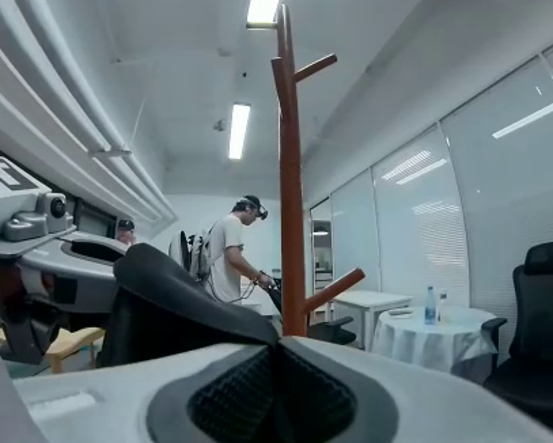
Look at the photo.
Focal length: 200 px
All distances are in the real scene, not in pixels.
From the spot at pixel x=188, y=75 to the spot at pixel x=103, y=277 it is 2.97 metres.
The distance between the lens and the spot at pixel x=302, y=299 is 0.26 metres.
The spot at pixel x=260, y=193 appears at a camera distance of 4.41 metres.
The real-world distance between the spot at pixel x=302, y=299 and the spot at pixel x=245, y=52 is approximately 2.71 metres.
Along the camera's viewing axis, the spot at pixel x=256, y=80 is 2.43 metres out.
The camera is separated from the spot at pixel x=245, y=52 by 2.00 metres.
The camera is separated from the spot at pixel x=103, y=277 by 0.10 metres.
